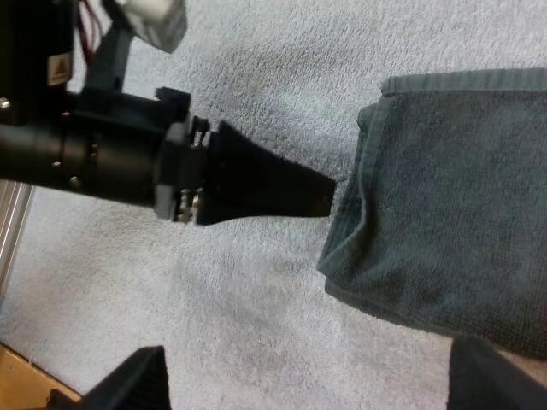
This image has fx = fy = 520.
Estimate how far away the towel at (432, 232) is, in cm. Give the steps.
Real size ≈ 16.1 cm
Edges: (432, 74), (432, 330)
Size in pixels = 330 − 74 = 256 px
Distance = focal length × real size ÷ size in pixels = 520 × 16.1 ÷ 256 = 32.7 cm
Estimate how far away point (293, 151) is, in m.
0.394
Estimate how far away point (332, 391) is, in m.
0.348
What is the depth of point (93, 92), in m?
0.273
